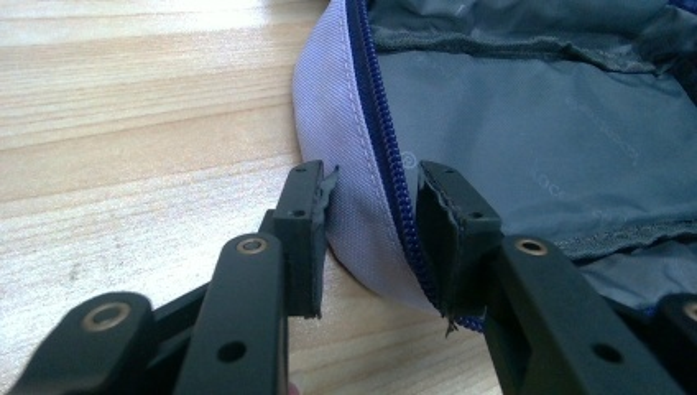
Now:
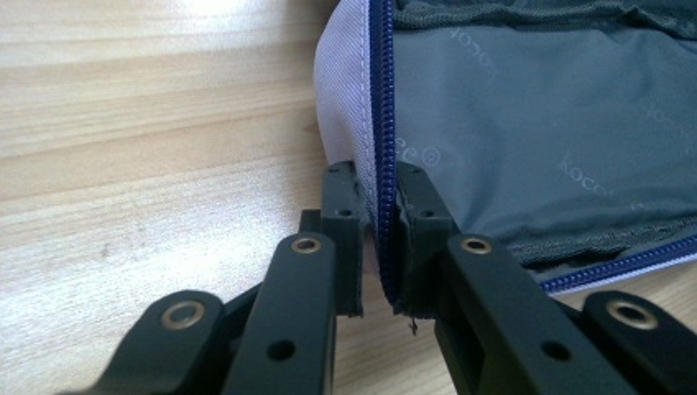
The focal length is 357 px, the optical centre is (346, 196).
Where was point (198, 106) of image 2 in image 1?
[190, 95]
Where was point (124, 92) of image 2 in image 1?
[102, 80]
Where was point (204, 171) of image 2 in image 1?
[197, 174]
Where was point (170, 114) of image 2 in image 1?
[157, 105]
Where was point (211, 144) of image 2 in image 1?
[205, 140]
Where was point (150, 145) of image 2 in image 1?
[132, 142]
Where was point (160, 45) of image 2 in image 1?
[146, 24]
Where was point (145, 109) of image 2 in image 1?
[127, 99]
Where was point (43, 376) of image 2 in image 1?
out of view
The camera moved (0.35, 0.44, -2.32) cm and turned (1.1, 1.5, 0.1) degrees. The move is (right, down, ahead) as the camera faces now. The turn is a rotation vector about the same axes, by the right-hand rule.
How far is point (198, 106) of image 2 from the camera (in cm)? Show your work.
Match in image 1: (190, 95)
Lens distortion: small
Without the rotation = (190, 95) rotated by (-1.1, -1.5, -0.1) degrees = (179, 101)
Disparity in x = 179 - 198 = -19 px
Pixels from centre = 179 - 346 = -167 px
Depth = (focal length * move right - pixels from centre * move ahead) / disparity = (357 * 0.35 - (-167) * (-2.32)) / (-19) = (124.95 - 387.44) / (-19) = -262.49 / (-19) = 13.8 cm
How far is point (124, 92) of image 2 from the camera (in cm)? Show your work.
Match in image 1: (102, 80)
Lens distortion: small
Without the rotation = (102, 80) rotated by (-1.1, -1.5, -0.1) degrees = (89, 86)
Disparity in x = 89 - 124 = -35 px
Pixels from centre = 89 - 346 = -257 px
Depth = (focal length * move right - pixels from centre * move ahead) / disparity = (357 * 0.35 - (-257) * (-2.32)) / (-35) = (124.95 - 596.24) / (-35) = -471.29 / (-35) = 13.5 cm
